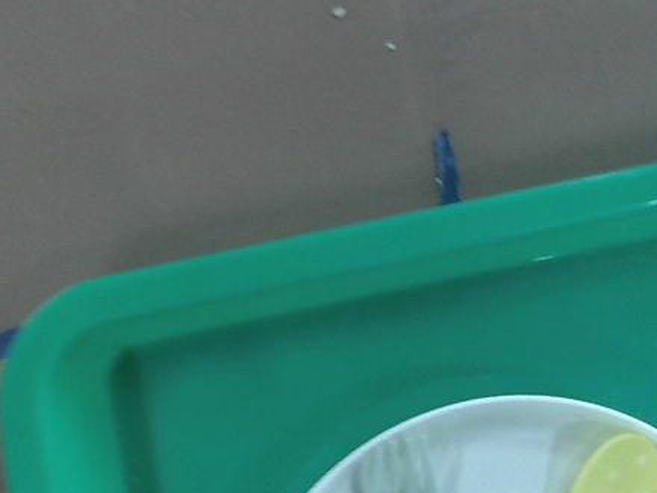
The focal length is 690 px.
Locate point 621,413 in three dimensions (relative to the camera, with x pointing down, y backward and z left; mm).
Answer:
(57, -235, -101)

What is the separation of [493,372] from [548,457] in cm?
3.5

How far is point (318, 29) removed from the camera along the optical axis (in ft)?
0.835

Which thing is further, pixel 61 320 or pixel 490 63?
pixel 490 63

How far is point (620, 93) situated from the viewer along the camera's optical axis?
0.836ft

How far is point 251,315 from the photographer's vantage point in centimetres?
24.7

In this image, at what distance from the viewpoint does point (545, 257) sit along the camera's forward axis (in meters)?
0.250

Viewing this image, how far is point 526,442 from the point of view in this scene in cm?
24.4

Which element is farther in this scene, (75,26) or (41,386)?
(75,26)

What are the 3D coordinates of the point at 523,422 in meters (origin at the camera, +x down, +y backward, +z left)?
(0.062, -0.242, -0.068)

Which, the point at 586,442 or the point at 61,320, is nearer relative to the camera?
the point at 61,320

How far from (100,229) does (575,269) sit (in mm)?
172

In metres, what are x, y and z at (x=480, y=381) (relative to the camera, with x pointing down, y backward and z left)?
(0.049, -0.250, -0.055)

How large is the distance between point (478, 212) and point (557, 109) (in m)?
0.065

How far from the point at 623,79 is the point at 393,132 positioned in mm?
89

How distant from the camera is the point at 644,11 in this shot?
25.6 cm

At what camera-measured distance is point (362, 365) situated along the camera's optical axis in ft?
0.820

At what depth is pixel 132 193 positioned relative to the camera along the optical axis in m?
0.252

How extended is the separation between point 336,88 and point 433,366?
0.107 metres

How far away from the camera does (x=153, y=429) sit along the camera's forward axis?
0.812 feet

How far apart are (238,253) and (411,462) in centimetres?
9.5
